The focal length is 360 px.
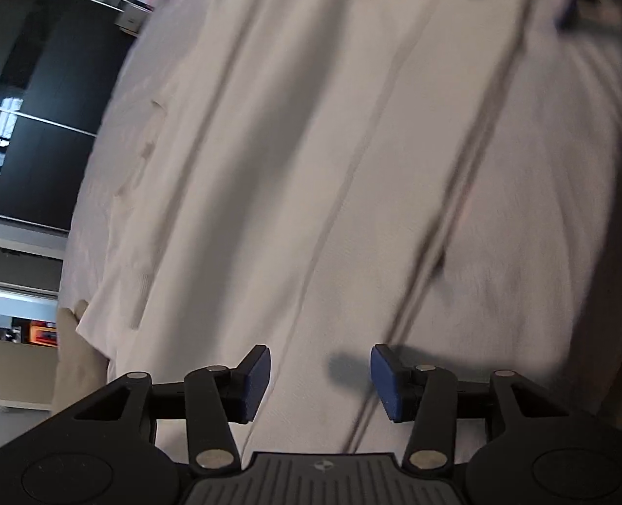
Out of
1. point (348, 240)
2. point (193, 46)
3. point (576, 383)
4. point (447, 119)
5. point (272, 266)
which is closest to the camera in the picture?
point (576, 383)

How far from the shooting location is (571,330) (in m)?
0.11

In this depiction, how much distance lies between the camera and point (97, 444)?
0.185ft

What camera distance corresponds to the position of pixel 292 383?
0.620 feet

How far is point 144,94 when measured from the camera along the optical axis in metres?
0.74

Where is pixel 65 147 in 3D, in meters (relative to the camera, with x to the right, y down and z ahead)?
(-1.714, -0.748, 2.030)

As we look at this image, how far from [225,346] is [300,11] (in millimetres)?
251

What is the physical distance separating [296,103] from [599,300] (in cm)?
21.7

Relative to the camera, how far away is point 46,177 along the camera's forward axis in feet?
6.57

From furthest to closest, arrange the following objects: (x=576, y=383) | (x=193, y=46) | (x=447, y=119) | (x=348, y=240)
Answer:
(x=193, y=46) → (x=348, y=240) → (x=447, y=119) → (x=576, y=383)

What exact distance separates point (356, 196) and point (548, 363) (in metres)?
0.13

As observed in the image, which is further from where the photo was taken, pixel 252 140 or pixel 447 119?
pixel 252 140

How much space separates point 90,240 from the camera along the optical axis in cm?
84.7

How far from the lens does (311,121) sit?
242 millimetres

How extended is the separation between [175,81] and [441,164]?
549 mm

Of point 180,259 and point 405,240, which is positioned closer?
point 405,240

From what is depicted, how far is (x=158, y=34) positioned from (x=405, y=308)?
116.5 centimetres

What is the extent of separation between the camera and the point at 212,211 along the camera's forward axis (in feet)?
0.79

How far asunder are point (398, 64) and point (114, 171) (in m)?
0.78

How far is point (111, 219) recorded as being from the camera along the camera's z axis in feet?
2.10

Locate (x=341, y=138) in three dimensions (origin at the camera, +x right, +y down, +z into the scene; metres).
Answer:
(0.019, -0.071, 0.217)

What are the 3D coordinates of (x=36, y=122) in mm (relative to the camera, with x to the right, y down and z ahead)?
(-1881, -904, 1832)

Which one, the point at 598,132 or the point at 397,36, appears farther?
the point at 397,36
